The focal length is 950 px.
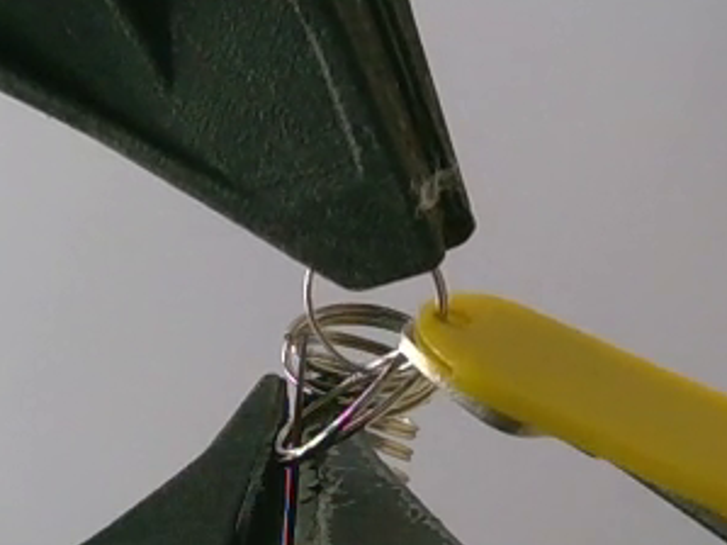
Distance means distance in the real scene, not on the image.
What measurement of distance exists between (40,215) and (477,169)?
36.7 cm

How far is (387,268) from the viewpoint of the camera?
102 millimetres

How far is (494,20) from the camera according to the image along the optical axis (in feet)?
2.73

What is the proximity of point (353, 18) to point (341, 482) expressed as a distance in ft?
0.16

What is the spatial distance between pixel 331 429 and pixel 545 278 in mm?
665

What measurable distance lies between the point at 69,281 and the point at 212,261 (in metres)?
0.12

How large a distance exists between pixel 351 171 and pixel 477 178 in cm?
70.3

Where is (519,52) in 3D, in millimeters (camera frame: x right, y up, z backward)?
(136, 192, -822)

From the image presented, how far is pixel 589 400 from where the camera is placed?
3.86 inches

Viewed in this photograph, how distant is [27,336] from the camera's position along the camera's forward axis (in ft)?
2.48

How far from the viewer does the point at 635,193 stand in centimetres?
78.4

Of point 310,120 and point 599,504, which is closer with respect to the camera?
point 310,120

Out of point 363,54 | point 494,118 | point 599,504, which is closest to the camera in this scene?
point 363,54

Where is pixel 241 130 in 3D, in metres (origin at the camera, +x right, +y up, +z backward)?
(-0.013, 0.016, -0.104)

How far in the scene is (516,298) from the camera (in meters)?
0.77

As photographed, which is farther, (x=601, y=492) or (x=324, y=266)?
(x=601, y=492)

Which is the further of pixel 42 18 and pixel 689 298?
pixel 689 298

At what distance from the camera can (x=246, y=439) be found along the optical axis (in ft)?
0.38

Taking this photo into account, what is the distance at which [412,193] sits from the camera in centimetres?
9.9

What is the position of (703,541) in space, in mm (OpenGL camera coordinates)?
(254, -200, -711)

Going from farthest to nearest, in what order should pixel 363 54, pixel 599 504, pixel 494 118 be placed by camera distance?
pixel 494 118
pixel 599 504
pixel 363 54

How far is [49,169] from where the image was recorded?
0.79m

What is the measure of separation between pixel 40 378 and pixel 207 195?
2.262 ft
